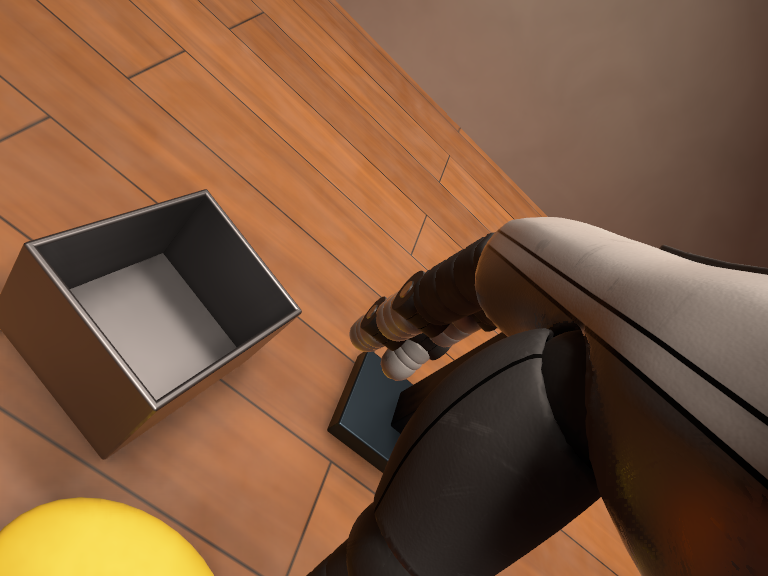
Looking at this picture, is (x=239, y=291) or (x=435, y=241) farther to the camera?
(x=435, y=241)

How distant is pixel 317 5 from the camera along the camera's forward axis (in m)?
0.86

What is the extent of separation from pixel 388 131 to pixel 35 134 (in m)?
0.48

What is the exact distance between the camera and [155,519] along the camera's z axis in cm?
30.5

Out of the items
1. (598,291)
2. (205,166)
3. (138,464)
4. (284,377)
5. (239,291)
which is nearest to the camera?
(598,291)

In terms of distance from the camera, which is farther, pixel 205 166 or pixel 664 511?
pixel 205 166

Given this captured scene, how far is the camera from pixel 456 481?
3.34 inches

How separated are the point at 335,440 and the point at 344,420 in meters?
0.02

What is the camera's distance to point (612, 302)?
81 millimetres

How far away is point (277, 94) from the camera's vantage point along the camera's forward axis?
2.150 feet

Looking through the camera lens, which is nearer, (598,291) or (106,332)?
(598,291)

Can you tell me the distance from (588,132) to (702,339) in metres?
2.74

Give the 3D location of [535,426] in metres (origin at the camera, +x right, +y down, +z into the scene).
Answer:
(0.022, 0.020, 0.080)

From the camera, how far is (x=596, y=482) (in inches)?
3.20

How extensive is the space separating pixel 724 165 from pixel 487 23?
1241 millimetres

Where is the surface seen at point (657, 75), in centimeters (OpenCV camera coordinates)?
(115.9, -90.1, 234.0)

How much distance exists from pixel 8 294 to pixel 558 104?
256.0cm

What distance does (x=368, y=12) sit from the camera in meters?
2.48

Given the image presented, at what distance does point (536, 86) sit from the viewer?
248.6 cm

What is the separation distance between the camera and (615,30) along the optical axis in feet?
7.48

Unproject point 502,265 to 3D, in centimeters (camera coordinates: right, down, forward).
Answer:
(2.5, -0.5, 11.7)

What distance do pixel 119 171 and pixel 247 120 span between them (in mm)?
182

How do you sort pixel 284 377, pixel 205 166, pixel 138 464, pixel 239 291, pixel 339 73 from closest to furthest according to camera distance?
pixel 138 464, pixel 239 291, pixel 284 377, pixel 205 166, pixel 339 73
